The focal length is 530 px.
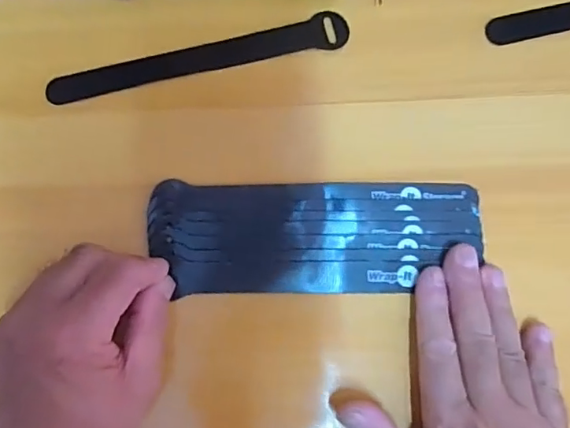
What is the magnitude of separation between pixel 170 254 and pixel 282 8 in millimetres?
179

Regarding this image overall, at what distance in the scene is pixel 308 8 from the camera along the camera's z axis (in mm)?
349

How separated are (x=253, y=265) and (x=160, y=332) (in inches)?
2.77

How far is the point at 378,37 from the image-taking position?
1.145 feet

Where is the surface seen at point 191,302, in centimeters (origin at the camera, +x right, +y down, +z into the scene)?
(-10.3, 9.5, 57.0)

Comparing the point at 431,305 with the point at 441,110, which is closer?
the point at 431,305

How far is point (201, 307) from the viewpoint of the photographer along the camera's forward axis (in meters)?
0.56

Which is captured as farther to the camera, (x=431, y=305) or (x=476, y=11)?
(x=476, y=11)

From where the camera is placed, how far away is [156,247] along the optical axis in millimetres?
318

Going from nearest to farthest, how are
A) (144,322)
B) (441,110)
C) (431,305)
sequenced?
(144,322) < (431,305) < (441,110)

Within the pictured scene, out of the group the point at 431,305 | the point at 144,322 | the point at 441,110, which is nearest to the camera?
the point at 144,322

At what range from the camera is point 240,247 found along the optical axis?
32.9 cm

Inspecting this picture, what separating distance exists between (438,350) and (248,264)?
119 millimetres

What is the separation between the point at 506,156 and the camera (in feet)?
1.14

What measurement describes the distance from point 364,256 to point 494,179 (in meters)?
0.10

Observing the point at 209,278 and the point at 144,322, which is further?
the point at 209,278

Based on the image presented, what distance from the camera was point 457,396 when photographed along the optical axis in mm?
297

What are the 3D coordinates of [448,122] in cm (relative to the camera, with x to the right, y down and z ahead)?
(10.4, -6.0, 35.0)

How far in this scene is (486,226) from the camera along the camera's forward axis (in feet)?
1.10

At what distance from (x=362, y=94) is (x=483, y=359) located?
172mm

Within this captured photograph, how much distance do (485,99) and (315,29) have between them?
0.12 m

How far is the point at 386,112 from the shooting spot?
34.7 centimetres

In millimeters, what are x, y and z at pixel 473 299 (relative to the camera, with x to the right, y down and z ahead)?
(106, 48, 314)
